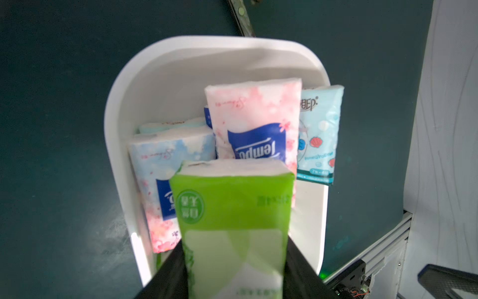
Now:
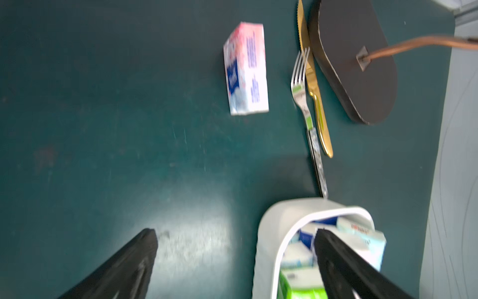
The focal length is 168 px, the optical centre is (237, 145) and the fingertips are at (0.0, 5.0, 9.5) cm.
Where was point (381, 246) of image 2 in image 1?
[336, 99]
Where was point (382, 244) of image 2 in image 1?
[337, 96]
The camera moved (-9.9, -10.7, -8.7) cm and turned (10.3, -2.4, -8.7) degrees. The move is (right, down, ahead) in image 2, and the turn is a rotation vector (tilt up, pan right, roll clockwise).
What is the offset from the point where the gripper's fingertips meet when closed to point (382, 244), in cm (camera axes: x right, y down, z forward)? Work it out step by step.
Same point in image 1: (337, 96)
Lens distortion: small, but non-square pixels can throw off triangulation
Estimated depth ~ 20.1 cm
Right of the camera ~ 17.5 cm
Down from the camera ~ 11.1 cm
From the fingertips = (right, down, depth) - fingertips = (17.5, 11.1, 20.1) - (0.0, 5.0, 9.5) = (17.5, 6.1, 10.6) cm
If I closed now, would that point be between the fingertips? no
